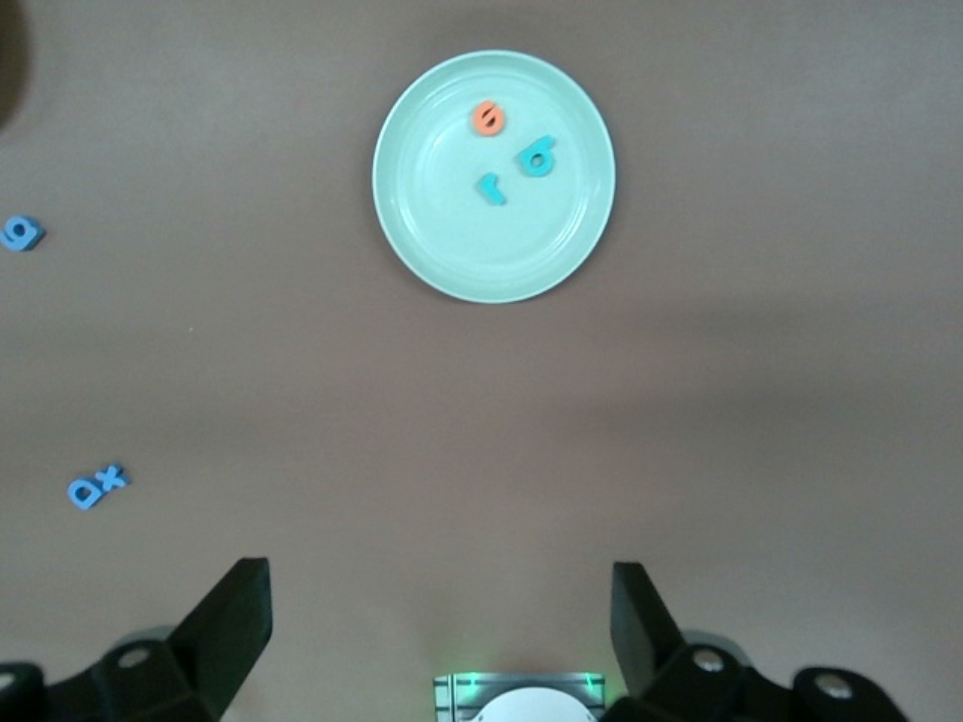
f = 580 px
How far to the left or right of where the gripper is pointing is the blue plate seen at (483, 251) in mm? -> I'd say 13 millimeters right.
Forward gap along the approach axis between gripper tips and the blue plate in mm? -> 366 millimeters in the pointing direction.
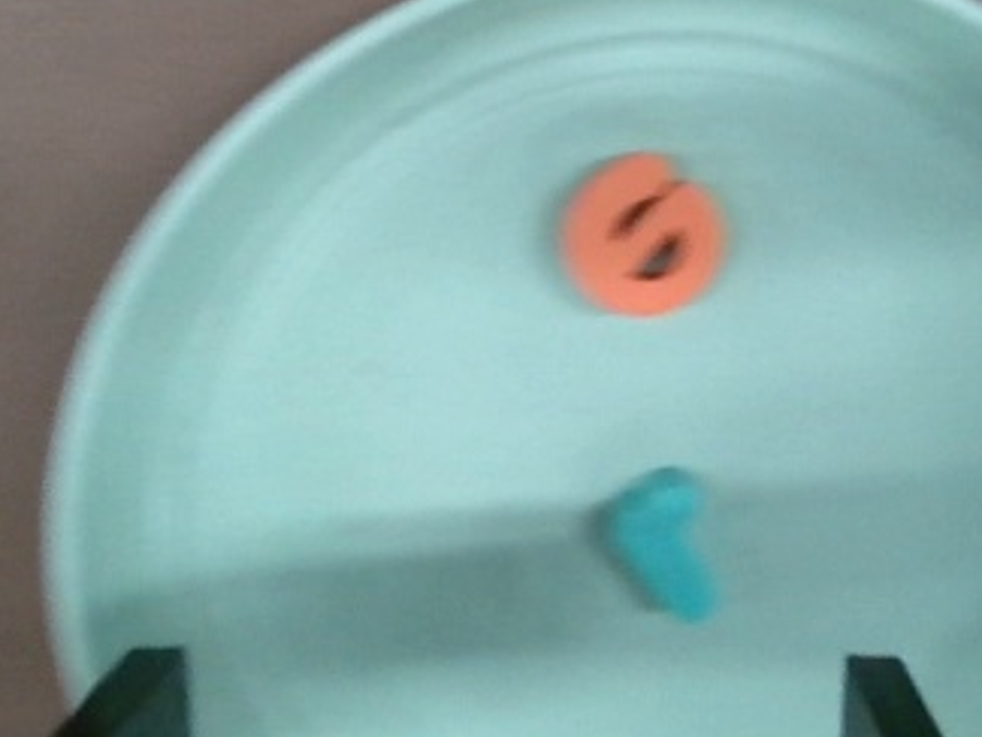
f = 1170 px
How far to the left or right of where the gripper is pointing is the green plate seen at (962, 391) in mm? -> I'd say 76 millimeters right.
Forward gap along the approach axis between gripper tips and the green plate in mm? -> 49 millimeters in the pointing direction.
